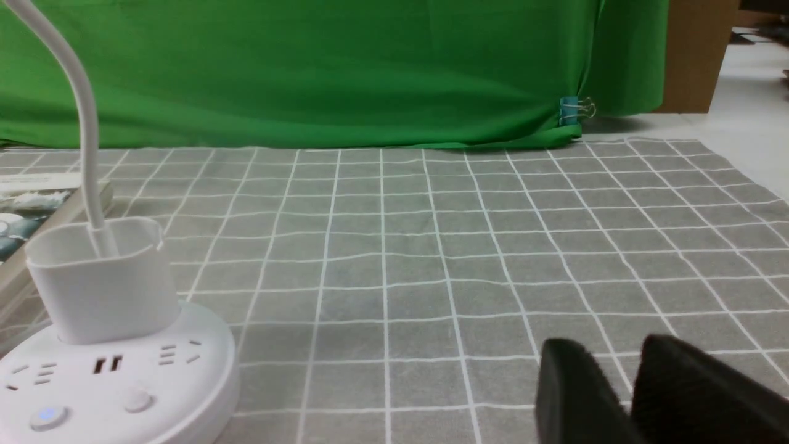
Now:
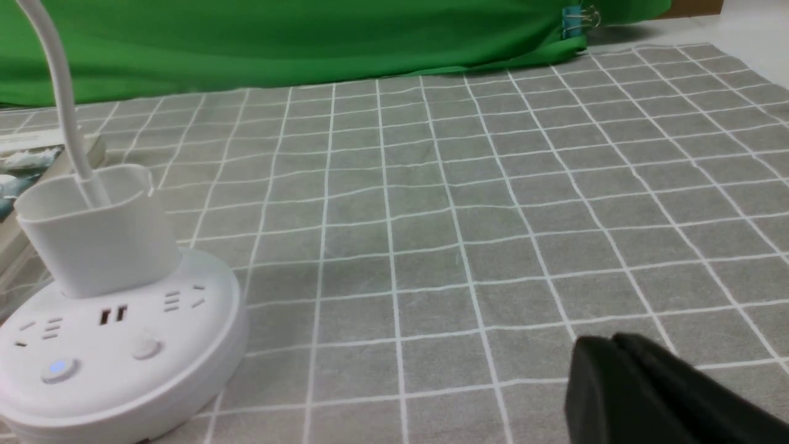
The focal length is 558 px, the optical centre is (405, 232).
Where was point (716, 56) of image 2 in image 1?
[704, 153]
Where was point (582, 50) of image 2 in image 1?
[577, 138]
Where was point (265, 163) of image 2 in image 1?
[268, 221]
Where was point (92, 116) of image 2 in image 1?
[101, 162]
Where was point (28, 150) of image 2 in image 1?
[38, 192]
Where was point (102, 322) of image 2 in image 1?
[96, 370]
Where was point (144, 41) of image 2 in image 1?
[161, 95]
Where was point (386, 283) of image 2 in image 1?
[379, 350]
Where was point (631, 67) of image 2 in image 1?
[623, 157]
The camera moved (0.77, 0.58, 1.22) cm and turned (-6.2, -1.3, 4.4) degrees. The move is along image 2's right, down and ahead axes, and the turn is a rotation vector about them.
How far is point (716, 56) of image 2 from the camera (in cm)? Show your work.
In image 1: (704, 153)
Lens distortion: small
Corrected for the turn = (704, 153) rotated by (6.2, 1.3, -4.4) degrees = (718, 65)
Parallax in y = 65 - 56 = 9 px, too small to triangulate
Depth by eye ≈ 61.0 cm
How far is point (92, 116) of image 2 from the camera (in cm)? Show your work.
In image 1: (101, 162)
Lens distortion: small
Corrected for the turn = (101, 162) rotated by (6.2, 1.3, -4.4) degrees = (105, 124)
Parallax in x = 105 - 92 = 13 px
Pixels from centre = 105 - 405 = -300 px
Depth = (focal length * move right - pixels from centre * move ahead) / parallax = (558 * 0.77 - (-300) * 1.22) / 13 = (429.66 - (-366)) / 13 = 795.66 / 13 = 61.2 cm
